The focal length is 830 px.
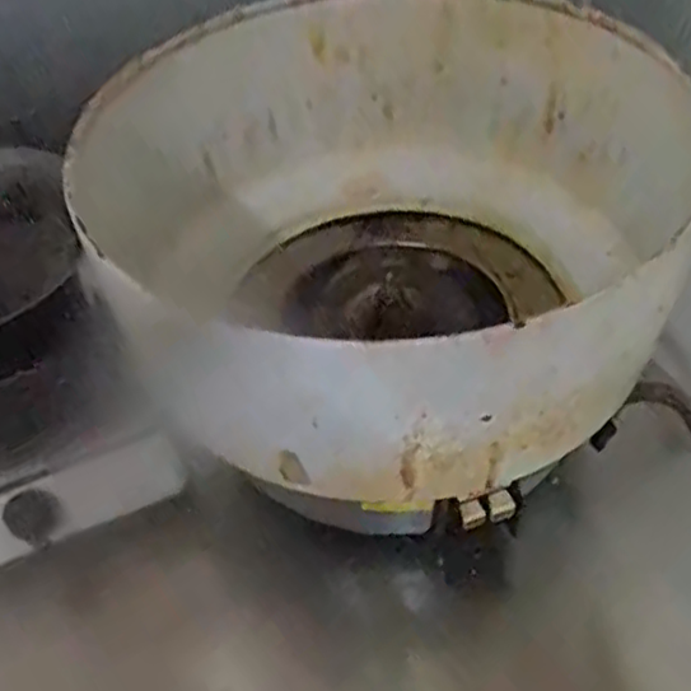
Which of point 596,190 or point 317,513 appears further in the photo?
point 596,190

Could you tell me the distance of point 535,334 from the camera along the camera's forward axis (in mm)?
484

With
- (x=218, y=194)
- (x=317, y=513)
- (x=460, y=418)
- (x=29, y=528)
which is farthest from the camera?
(x=218, y=194)

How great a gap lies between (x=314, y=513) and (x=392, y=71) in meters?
0.489

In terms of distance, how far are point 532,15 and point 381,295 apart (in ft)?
0.991

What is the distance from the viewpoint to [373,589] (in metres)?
0.738

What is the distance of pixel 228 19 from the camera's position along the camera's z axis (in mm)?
768

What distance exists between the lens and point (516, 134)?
2.790ft

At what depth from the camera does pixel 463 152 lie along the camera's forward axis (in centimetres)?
87.5

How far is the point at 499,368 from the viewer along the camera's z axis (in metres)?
0.494

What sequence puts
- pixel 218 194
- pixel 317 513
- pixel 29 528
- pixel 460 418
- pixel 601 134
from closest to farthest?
1. pixel 460 418
2. pixel 317 513
3. pixel 29 528
4. pixel 601 134
5. pixel 218 194

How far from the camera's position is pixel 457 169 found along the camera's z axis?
0.878m

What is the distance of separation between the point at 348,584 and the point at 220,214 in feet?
1.351

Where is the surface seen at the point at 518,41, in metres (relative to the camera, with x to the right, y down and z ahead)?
(0.169, -0.295, 0.823)

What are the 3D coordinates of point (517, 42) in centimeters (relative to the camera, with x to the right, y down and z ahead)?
(16.8, -29.4, 82.4)

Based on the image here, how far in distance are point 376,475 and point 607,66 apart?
0.460m

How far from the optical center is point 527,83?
829 millimetres

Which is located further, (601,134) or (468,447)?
(601,134)

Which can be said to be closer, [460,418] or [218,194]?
[460,418]

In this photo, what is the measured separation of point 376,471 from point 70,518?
323 mm

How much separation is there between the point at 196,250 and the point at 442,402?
0.477 meters

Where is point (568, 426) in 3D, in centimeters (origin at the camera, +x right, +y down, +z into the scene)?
(15.5, 5.7, 57.4)

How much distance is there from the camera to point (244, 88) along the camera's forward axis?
0.842 m
